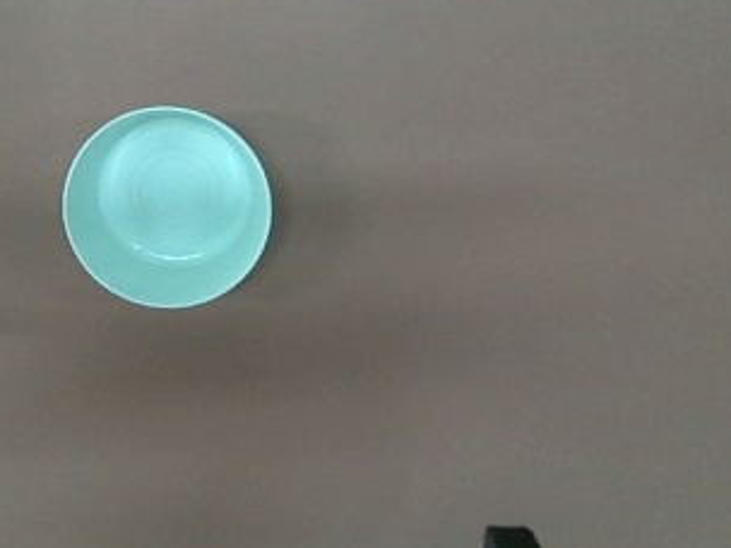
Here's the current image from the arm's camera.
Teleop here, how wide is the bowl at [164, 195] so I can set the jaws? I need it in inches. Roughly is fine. 5 inches
